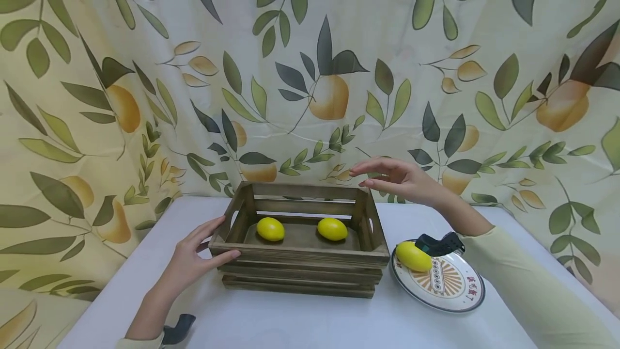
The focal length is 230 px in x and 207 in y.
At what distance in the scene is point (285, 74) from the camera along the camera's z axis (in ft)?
1.60

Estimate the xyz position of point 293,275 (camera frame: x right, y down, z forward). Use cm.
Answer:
(-1.2, 20.6, 42.9)

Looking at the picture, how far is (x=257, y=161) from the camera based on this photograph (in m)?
0.64

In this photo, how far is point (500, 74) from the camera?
478mm

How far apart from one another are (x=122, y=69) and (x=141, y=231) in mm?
441

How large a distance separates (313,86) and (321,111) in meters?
0.07

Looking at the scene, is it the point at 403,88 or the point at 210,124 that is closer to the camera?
the point at 403,88

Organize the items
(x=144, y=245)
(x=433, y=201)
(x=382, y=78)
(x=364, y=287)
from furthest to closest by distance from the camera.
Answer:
1. (x=144, y=245)
2. (x=382, y=78)
3. (x=364, y=287)
4. (x=433, y=201)

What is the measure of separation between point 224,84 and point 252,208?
1.071 ft

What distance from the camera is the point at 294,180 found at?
671mm

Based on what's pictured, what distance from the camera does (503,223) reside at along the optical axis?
0.63 metres

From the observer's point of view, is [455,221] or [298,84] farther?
[298,84]

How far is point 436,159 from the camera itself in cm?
61.6

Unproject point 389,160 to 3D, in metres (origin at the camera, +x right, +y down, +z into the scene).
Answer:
(0.133, -0.024, 0.347)

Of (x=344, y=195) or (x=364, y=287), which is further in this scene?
(x=344, y=195)

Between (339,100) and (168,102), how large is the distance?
1.298ft

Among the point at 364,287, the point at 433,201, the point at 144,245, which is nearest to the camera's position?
the point at 433,201

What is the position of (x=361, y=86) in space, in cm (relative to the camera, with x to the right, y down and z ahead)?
(13.3, -21.2, 50.2)

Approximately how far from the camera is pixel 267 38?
449 millimetres

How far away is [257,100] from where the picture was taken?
527mm

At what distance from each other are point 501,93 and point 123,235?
89.9 cm

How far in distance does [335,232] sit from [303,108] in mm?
331

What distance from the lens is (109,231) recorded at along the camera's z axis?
49.8cm
